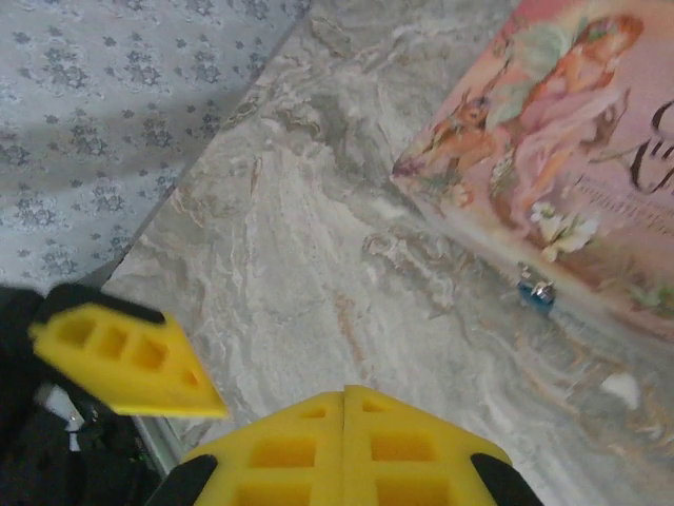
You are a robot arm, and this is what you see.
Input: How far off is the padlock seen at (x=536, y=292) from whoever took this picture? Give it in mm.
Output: 254 mm.
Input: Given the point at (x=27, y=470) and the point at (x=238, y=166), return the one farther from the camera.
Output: The point at (x=238, y=166).
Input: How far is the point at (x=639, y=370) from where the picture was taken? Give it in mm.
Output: 259 mm.
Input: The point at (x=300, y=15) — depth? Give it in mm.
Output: 628 mm.
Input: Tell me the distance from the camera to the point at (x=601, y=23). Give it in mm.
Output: 259 mm.
